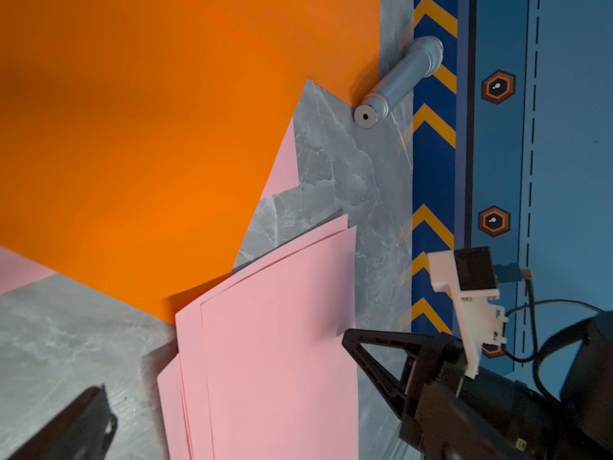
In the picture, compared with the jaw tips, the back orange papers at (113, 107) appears higher.
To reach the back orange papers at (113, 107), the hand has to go left.
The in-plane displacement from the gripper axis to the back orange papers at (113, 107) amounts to 2.7 inches to the left and 2.5 inches up.
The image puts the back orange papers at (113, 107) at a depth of 5.7 inches.
